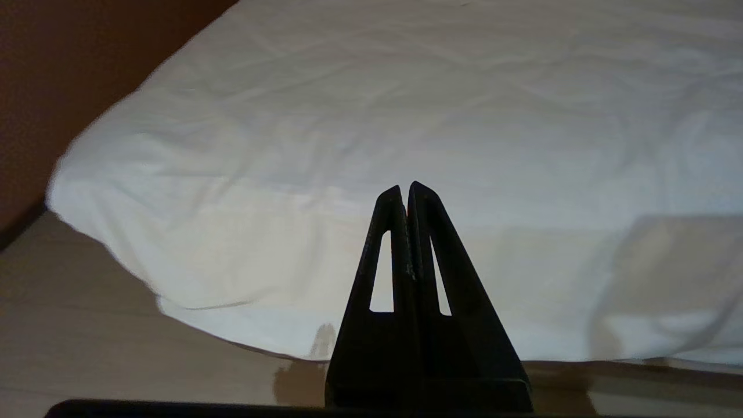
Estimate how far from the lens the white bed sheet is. 15 inches
